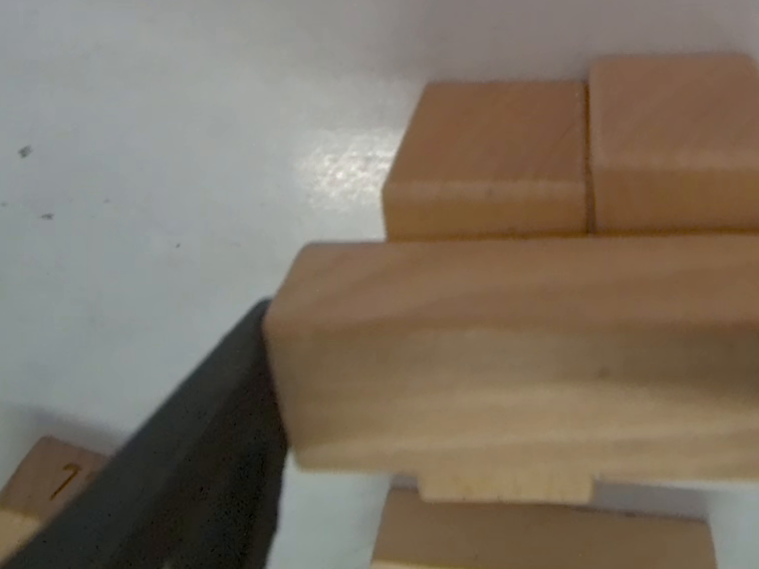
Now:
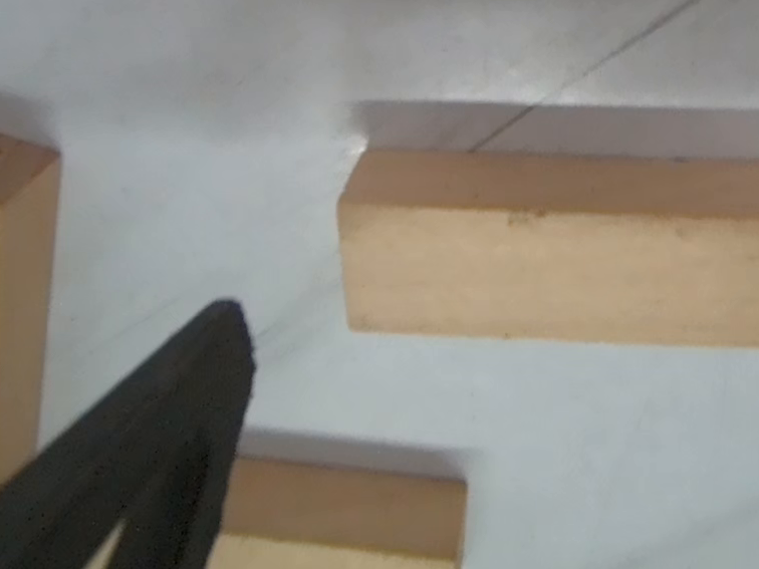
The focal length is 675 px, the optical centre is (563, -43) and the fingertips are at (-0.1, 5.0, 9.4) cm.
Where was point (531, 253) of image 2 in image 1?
out of view
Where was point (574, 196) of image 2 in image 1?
[548, 558]
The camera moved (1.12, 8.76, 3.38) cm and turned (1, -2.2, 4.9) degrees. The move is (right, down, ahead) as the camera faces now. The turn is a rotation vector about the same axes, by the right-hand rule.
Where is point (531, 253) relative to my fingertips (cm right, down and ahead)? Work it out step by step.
Same point in image 1: out of view, so can't triangulate
Depth ≈ 10.8 cm
Right of the camera ≈ -0.5 cm
Down from the camera ≈ 4.4 cm
Offset = (right, down, depth) - fingertips = (-0.5, 4.4, 10.8) - (-0.1, 5.0, 9.4) = (-0.4, -0.6, 1.4) cm
Is that point where the fingertips would close? maybe
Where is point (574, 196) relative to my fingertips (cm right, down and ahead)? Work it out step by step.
Same point in image 1: (548, 558)
Lens distortion: small, but non-square pixels can throw off triangulation
Depth ≈ 11.0 cm
Right of the camera ≈ 0.2 cm
Down from the camera ≈ 3.7 cm
Offset = (right, down, depth) - fingertips = (0.2, 3.7, 11.0) - (-0.1, 5.0, 9.4) = (0.3, -1.3, 1.6) cm
Is that point where the fingertips would close? no
